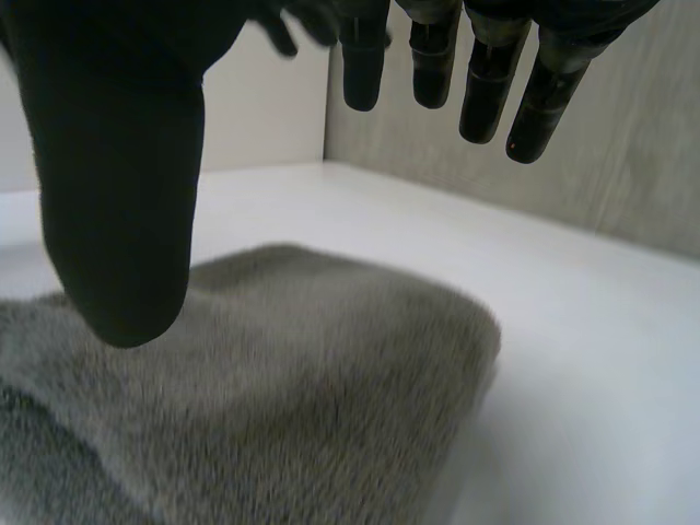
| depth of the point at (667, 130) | 528 mm |
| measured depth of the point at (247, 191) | 674 mm |
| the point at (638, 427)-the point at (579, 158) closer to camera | the point at (638, 427) |
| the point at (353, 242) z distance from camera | 515 mm |
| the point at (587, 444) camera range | 233 mm |
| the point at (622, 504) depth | 199 mm |
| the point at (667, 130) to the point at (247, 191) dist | 573 mm |
